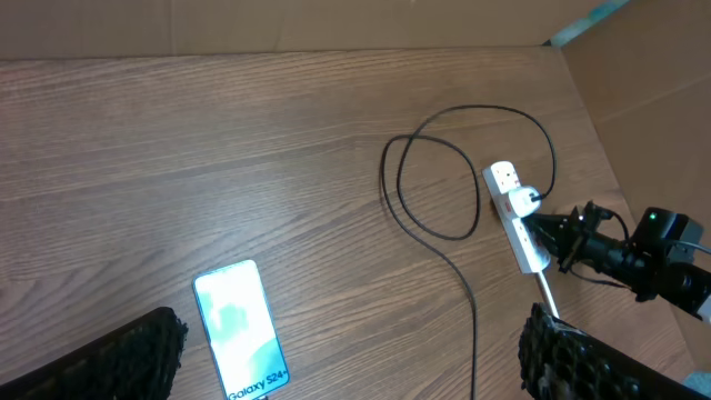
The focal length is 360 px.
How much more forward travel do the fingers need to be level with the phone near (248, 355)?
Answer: 9.3 inches.
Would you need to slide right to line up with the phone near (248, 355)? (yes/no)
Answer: No.
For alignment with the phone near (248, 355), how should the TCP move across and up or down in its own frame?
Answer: Left by 5.1 inches and down by 11.2 inches.
